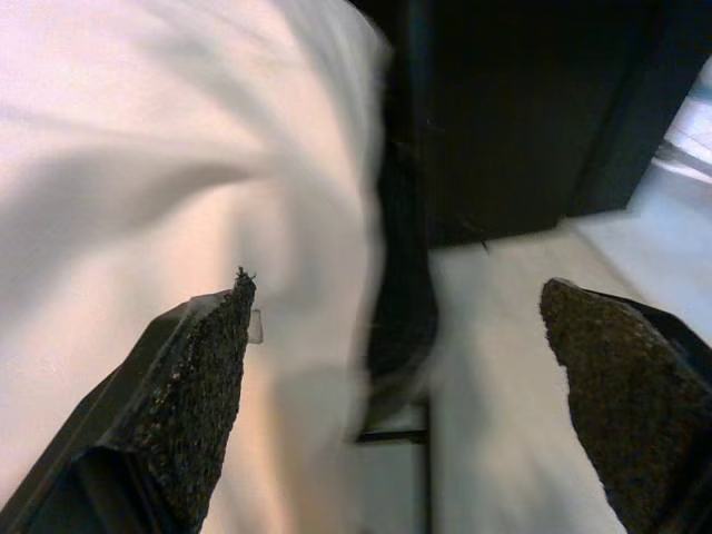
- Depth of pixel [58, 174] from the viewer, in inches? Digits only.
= 4.3
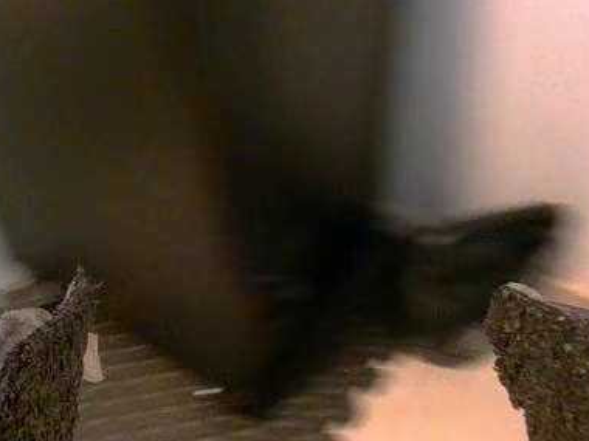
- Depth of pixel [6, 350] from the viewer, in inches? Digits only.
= 2.8
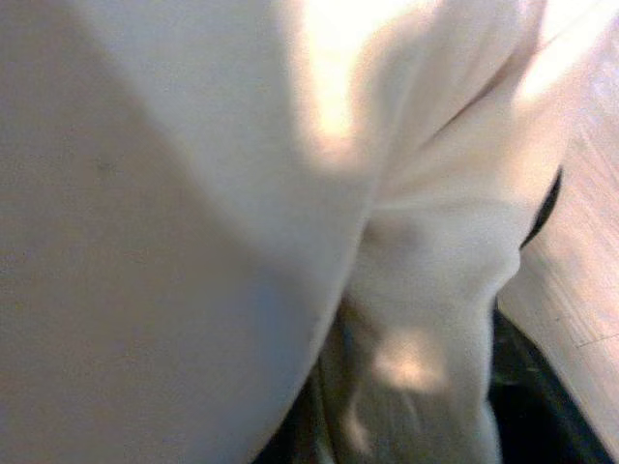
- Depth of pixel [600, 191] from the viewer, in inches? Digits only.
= 20.7
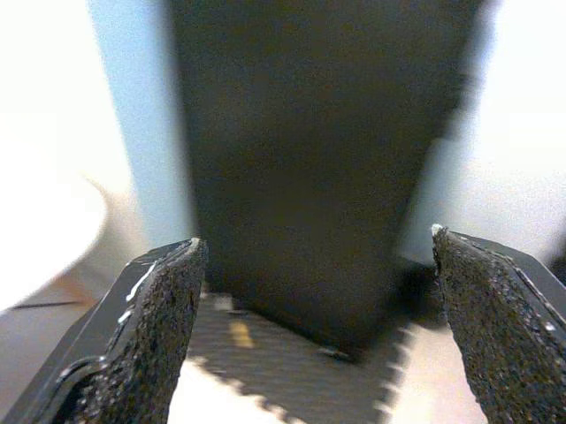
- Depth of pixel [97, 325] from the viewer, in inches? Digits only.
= 2.5
